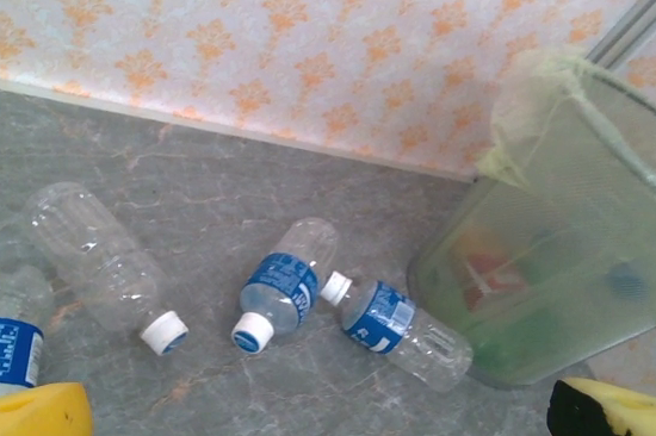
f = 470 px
Rotate the picture 90 degrees anticlockwise: which edge, bottom or top, is the white cap at <164, 335> now closer to?
Bottom
If a tool must reach the blue-capped bottle at <277, 297> from the side facing the white cap at <164, 335>, is that right or left, from the camera's view?
Left
Split the photo with one vertical cut so the blue-capped bottle at <277, 297> and the white-capped bottle at <381, 319> land in different parts: is the blue-capped bottle at <277, 297> in the left or right part?
Left
